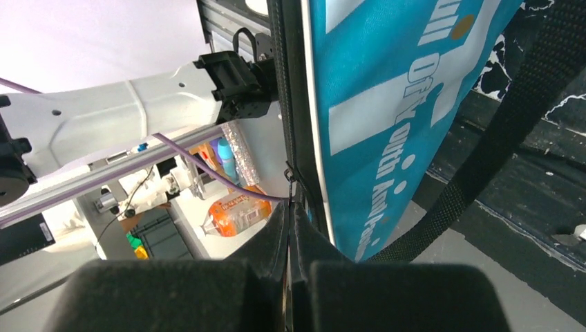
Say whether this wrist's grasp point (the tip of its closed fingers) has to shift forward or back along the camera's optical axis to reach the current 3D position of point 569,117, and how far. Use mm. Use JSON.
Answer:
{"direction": "forward", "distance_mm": 58}

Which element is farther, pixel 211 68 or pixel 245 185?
pixel 245 185

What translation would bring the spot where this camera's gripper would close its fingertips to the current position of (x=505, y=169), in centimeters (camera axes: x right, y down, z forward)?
(18.9, -1.9, 11.2)

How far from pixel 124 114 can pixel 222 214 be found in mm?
480

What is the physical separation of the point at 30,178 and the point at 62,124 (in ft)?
0.179

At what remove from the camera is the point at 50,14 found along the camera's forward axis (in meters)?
0.487

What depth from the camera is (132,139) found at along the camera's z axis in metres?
0.321

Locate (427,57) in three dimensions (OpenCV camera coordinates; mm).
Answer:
(68, -57, 151)

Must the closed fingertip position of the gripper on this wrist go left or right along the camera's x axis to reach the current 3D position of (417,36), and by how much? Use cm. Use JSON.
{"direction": "right", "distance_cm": 5.8}

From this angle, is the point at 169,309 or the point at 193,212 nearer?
the point at 169,309

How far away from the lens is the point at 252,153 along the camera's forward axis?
753mm

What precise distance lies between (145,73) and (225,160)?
33.1cm

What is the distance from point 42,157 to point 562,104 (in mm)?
417

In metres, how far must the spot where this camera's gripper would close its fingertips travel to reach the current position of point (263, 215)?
0.654

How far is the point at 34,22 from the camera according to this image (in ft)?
1.577

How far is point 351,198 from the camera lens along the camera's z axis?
18.3 cm

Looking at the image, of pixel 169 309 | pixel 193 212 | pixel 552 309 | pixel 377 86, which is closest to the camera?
pixel 169 309

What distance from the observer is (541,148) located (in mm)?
233

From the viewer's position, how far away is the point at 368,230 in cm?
23.8

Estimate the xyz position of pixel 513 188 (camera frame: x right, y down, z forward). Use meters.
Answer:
(0.195, 0.017, 0.263)

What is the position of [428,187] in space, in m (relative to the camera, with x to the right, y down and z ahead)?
(0.152, 0.021, 0.336)

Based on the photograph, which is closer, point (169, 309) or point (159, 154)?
point (169, 309)

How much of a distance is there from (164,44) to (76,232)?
570 mm

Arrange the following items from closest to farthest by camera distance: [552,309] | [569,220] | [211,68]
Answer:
[569,220], [552,309], [211,68]

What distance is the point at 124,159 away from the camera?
2.215 ft

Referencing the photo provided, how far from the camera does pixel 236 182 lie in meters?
0.934

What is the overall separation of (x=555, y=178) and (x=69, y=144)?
0.418 m
